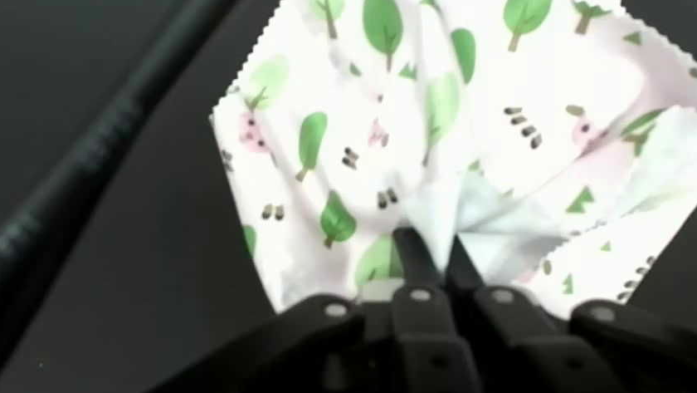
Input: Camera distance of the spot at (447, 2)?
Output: 182 mm.
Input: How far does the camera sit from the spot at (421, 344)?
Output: 104 mm.
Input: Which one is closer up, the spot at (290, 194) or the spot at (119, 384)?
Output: The spot at (290, 194).
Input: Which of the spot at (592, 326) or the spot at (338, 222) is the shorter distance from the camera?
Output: The spot at (592, 326).
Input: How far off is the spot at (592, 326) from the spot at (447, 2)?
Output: 105 mm.
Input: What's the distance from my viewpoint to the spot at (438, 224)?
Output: 156 mm.
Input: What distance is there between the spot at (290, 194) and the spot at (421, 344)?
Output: 86 mm.
